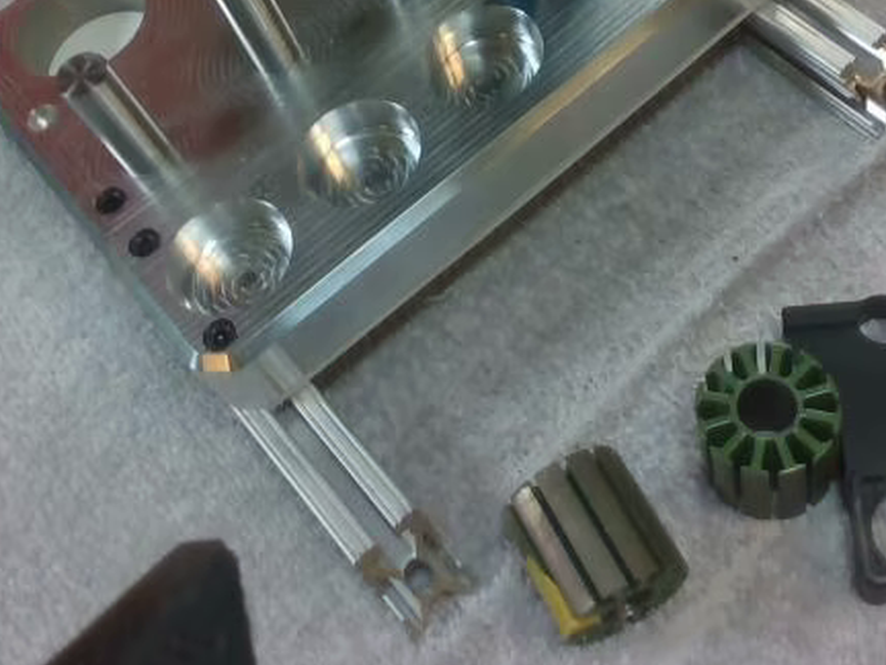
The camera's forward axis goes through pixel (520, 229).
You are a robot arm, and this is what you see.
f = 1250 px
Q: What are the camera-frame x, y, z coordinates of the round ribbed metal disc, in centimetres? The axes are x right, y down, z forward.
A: [6.8, 4.8, 34.6]
